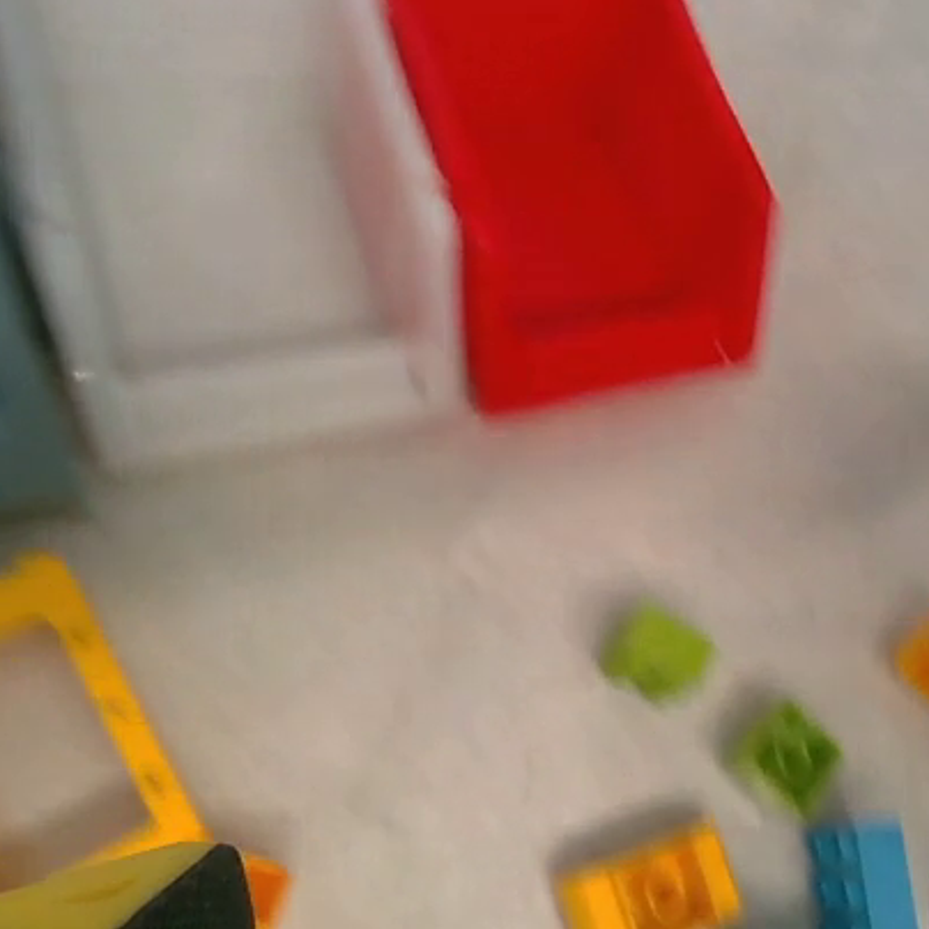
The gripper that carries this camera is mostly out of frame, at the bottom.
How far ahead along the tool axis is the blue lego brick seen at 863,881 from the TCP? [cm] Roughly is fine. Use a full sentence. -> The gripper's remaining advance to be level with the blue lego brick seen at 863,881 is 17cm.
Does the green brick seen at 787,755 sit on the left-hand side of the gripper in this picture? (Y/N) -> N
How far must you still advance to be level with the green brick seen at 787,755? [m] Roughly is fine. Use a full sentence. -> Along the tool axis, the green brick seen at 787,755 sits beyond the tool tip by 0.20m.
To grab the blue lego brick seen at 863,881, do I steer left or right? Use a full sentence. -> To center on the blue lego brick seen at 863,881, the arm must translate right.
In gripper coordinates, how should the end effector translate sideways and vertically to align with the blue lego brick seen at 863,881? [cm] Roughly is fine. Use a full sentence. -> The in-plane displacement from the gripper axis to the blue lego brick seen at 863,881 amounts to 10cm to the right and 17cm down.
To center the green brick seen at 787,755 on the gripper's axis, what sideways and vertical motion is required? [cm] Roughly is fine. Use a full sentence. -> In the tool frame, pointing the fingers straight at the green brick seen at 787,755 calls for a shift of 7cm to the right and 14cm down.
